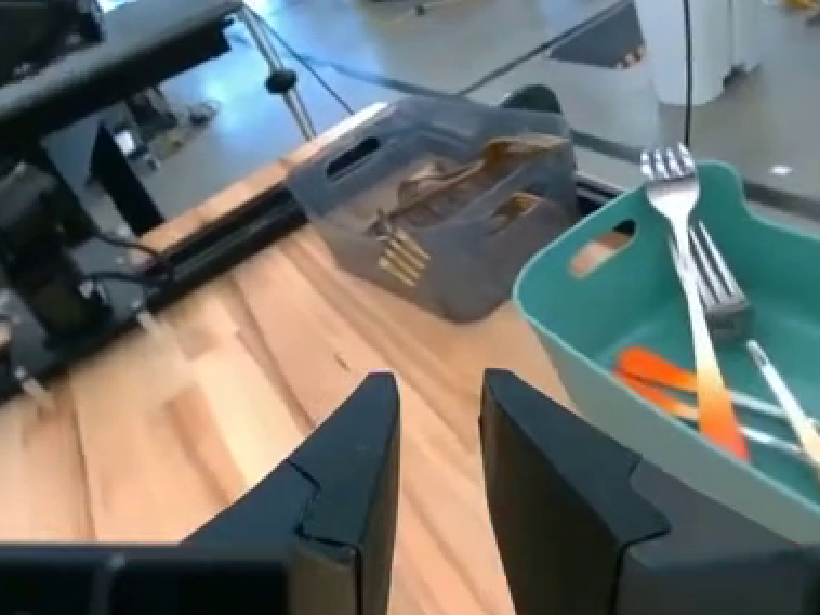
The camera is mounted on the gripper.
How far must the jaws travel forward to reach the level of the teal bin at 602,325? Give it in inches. I'd say 9.9 inches.
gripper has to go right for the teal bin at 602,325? Yes.
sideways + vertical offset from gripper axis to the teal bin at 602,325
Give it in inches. You'd move 4.3 inches to the right and 4.0 inches down.
